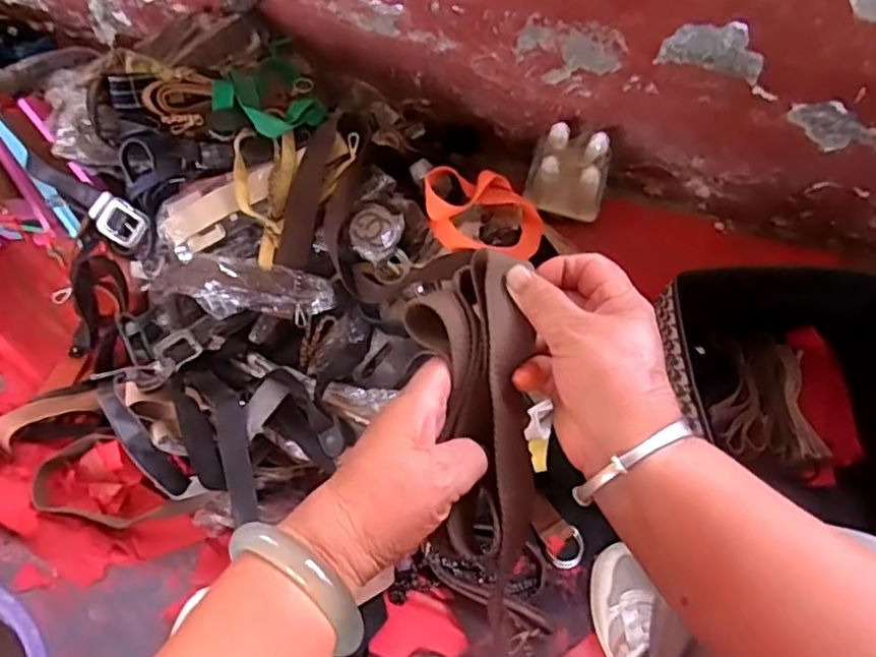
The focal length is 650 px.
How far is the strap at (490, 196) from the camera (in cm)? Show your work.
Endpoints: (427, 215), (539, 215)
Physical size: about 14.6 cm
Size in pixels = 539 - 427 = 112 px
Distance from the camera = focal length * physical size / size in pixels = 650 * 14.6 / 112 = 84.7 cm
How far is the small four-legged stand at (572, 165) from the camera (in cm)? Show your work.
Endpoints: (566, 122), (544, 212)
Physical size: about 14.2 cm
Size in pixels = sqrt((566 - 544)^2 + (212 - 122)^2) = 93 px
Distance from the camera = focal length * physical size / size in pixels = 650 * 14.2 / 93 = 99.2 cm
